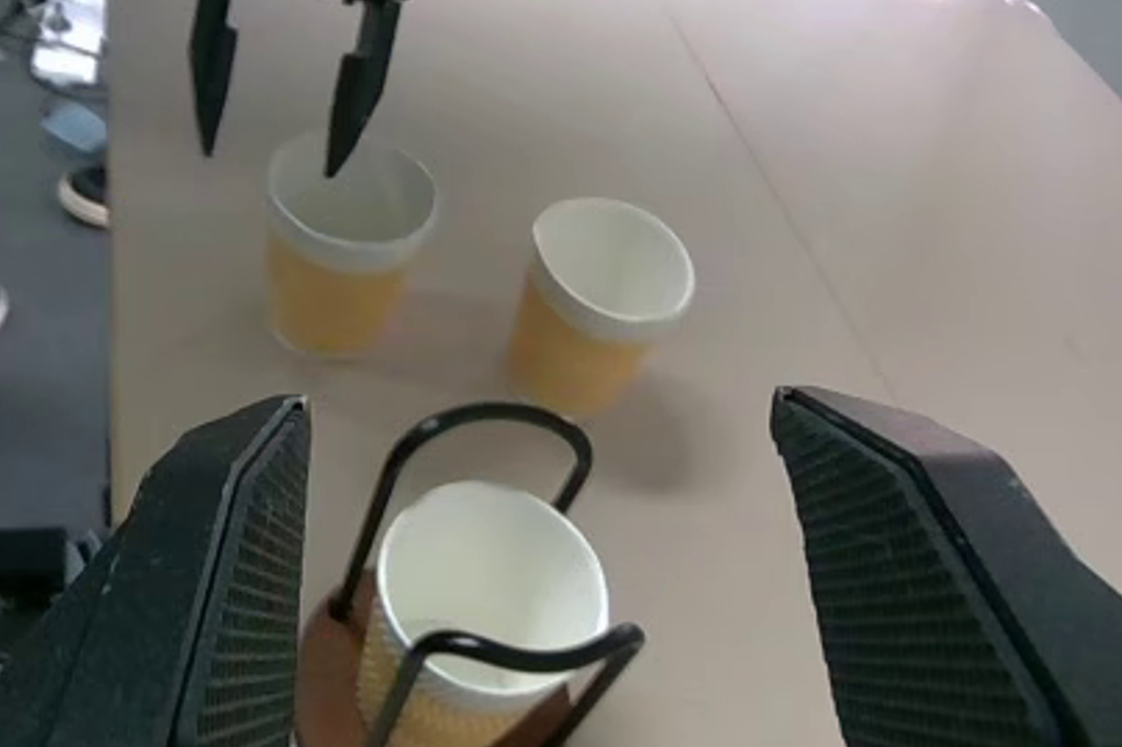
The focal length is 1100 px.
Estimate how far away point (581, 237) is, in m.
0.502
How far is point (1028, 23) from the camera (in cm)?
96.4
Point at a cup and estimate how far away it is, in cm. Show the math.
Pixel: (348, 276)
Endpoints: (352, 156), (352, 351)
Span in the image = 351 − 156 = 195 px
Real span ≈ 8.8 cm
Depth = focal length × real span ÷ span in the image = 1100 × 8.8 ÷ 195 = 49.6 cm
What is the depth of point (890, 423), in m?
0.091
